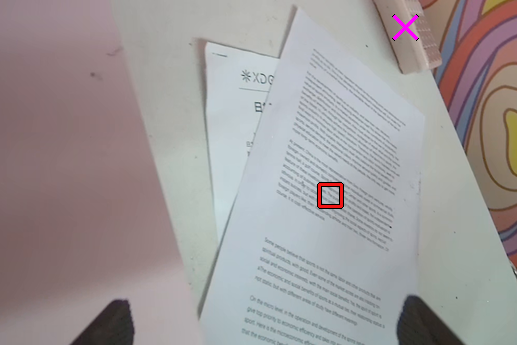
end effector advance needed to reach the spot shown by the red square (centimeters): 19.3
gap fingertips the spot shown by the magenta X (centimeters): 37.2
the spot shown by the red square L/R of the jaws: right
